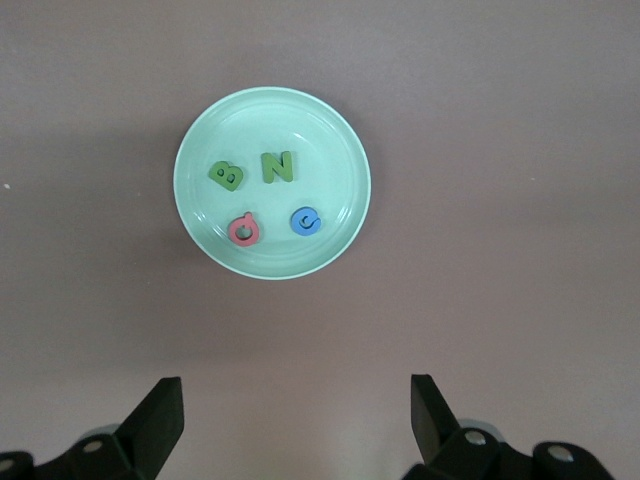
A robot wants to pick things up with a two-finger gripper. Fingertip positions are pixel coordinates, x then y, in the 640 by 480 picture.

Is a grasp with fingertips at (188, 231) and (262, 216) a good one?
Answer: Yes

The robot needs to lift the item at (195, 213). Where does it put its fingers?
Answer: [[169, 166], [253, 182]]

